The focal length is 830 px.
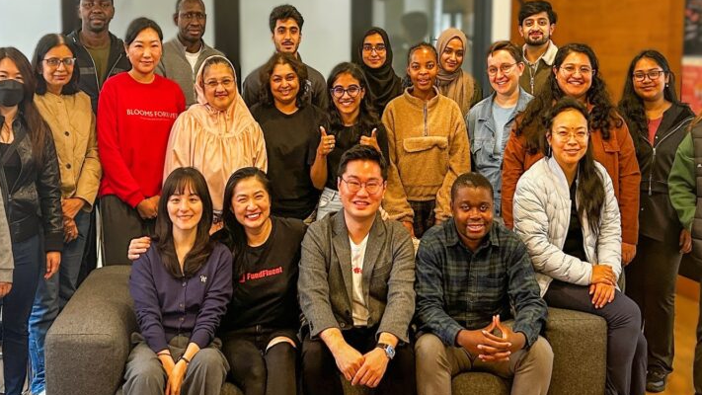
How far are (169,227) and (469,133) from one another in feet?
4.84

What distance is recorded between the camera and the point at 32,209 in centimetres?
322

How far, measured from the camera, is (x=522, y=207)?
10.4 feet

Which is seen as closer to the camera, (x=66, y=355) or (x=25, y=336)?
(x=66, y=355)

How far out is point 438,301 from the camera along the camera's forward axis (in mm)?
3047

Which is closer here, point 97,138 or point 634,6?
point 97,138

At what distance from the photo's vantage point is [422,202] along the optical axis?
11.9ft

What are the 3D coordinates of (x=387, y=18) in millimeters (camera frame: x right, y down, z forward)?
(241, -1184, 5450)

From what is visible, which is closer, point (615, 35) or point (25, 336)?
point (25, 336)

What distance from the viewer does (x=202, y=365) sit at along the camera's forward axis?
2813 millimetres

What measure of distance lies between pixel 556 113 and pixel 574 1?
365 cm

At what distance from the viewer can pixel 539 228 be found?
10.4 feet

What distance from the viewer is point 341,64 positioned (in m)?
3.54

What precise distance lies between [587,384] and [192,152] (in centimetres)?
178

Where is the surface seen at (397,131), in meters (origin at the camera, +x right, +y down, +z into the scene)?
(0.20, -0.29, 3.63)

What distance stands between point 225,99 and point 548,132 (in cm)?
130

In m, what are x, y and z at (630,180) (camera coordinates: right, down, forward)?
(1.13, -0.07, 3.38)

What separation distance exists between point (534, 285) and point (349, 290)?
68cm

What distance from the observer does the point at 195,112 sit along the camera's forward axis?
342cm

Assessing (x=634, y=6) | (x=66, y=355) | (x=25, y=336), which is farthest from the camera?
(x=634, y=6)

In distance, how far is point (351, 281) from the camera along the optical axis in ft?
10.1

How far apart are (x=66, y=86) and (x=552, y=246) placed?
2.07 m

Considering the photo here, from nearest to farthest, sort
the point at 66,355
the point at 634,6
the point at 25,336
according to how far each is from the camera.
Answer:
1. the point at 66,355
2. the point at 25,336
3. the point at 634,6
